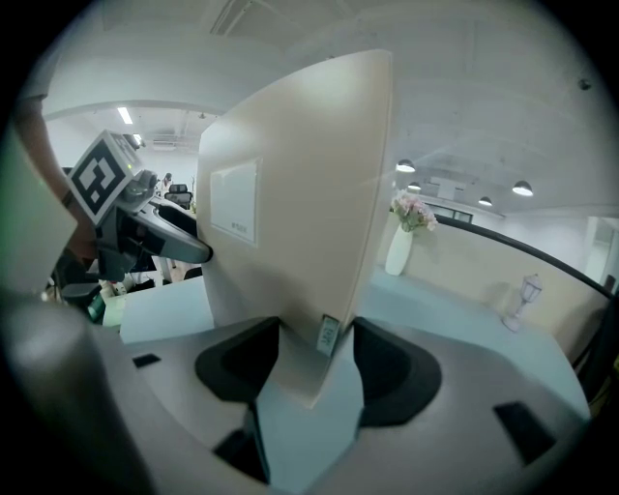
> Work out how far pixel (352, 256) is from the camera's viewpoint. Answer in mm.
Around 65 millimetres.
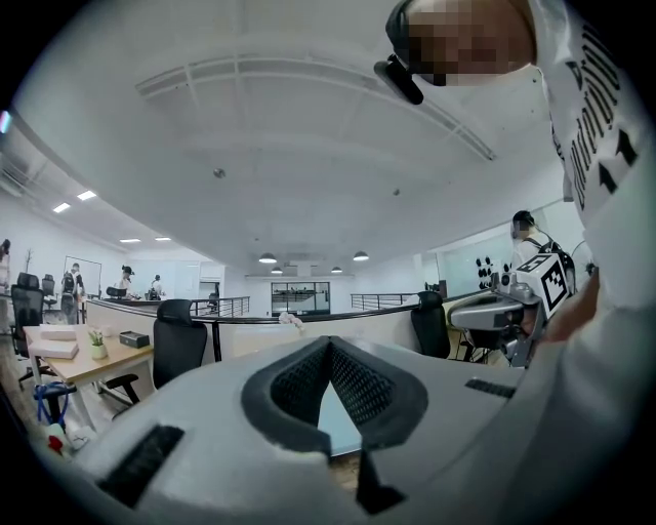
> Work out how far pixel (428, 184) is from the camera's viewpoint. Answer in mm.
Around 3025 millimetres.
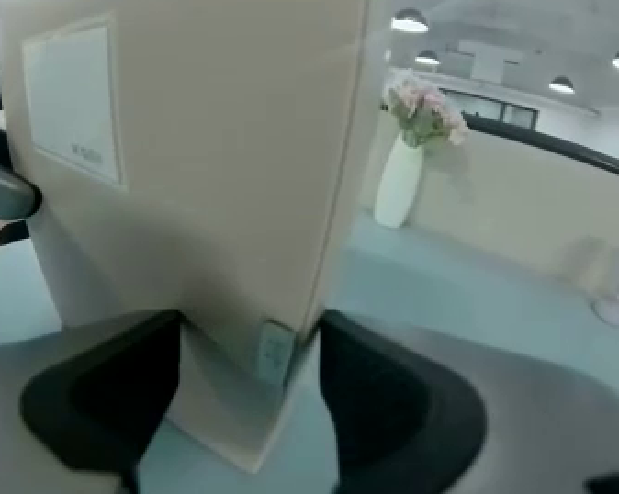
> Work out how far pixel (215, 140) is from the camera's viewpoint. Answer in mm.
Around 70 millimetres.
